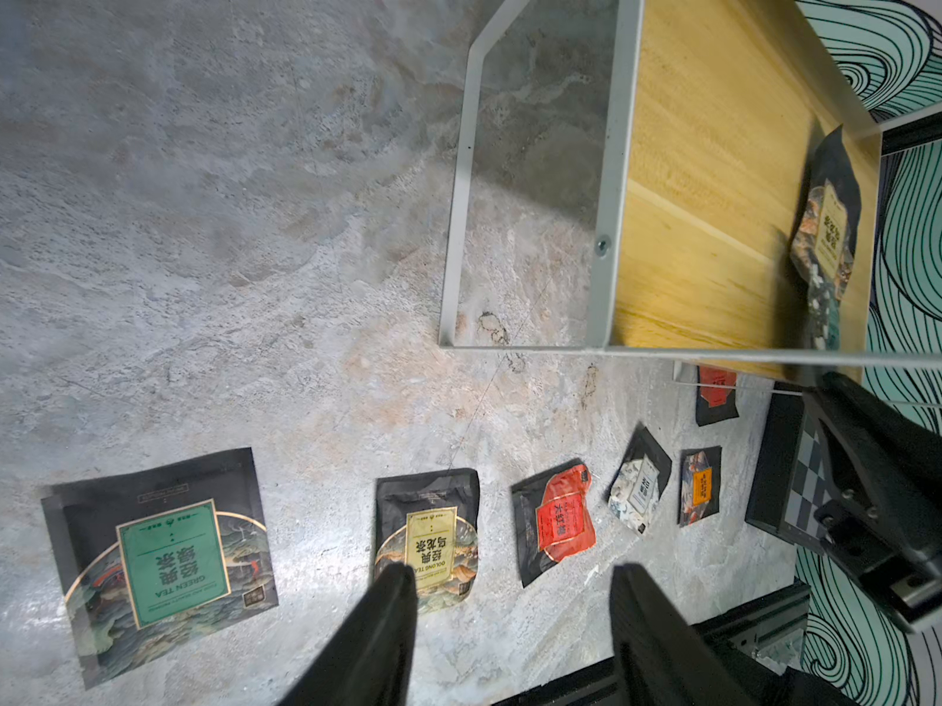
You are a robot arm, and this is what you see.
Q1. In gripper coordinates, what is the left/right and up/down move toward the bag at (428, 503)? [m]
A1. Move 0.060 meters to the left and 0.123 meters down.

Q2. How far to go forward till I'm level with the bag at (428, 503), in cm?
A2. 14.4 centimeters ahead.

